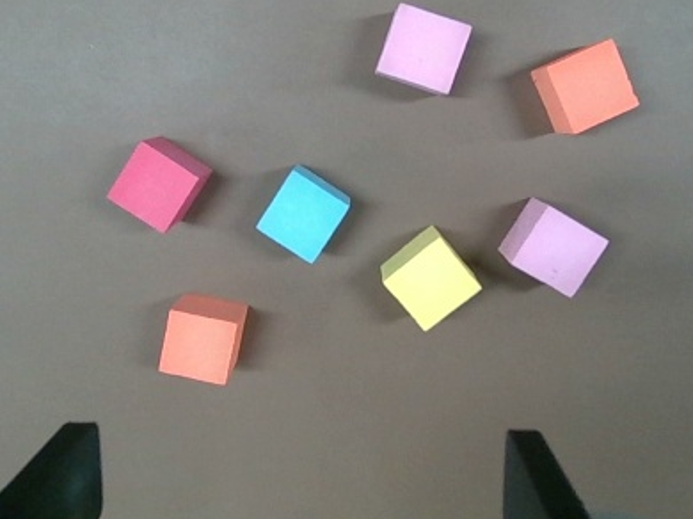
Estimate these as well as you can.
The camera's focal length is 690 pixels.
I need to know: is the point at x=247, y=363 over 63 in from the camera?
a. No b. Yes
a. No
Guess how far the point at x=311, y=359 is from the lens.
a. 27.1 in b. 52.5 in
a. 27.1 in
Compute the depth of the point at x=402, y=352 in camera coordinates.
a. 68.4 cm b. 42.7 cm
a. 68.4 cm
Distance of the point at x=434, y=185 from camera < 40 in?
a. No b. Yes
b. Yes
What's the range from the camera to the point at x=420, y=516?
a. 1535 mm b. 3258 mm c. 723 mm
c. 723 mm
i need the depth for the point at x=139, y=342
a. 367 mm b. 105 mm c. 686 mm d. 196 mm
c. 686 mm
